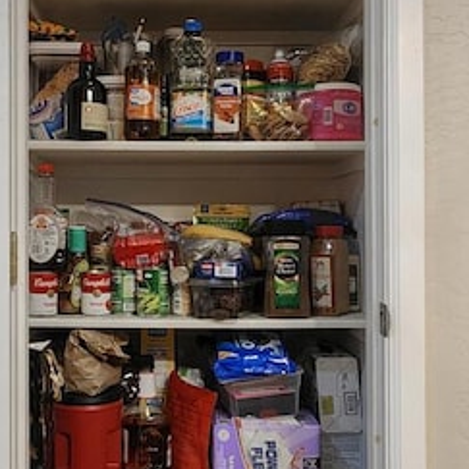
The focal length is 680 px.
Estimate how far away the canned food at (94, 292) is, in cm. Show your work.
Edge pixels: (95, 267), (95, 316)
Actual size ≈ 11.8 cm
Apparent size = 316 − 267 = 49 px
Distance = focal length × actual size / apparent size = 680 × 11.8 / 49 = 163.8 cm
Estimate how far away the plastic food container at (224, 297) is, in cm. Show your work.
Edge pixels: (190, 299), (259, 299)
Actual size ≈ 16.3 cm
Apparent size = 259 − 190 = 69 px
Distance = focal length × actual size / apparent size = 680 × 16.3 / 69 = 160.6 cm
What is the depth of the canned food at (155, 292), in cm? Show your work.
Edge pixels: (153, 266), (153, 317)
Actual size ≈ 12.3 cm
Apparent size = 317 − 266 = 51 px
Distance = focal length × actual size / apparent size = 680 × 12.3 / 51 = 164.0 cm
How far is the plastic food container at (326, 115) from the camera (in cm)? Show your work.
Edge pixels: (298, 109), (363, 109)
Actual size ≈ 15.0 cm
Apparent size = 363 − 298 = 65 px
Distance = focal length × actual size / apparent size = 680 × 15.0 / 65 = 156.9 cm
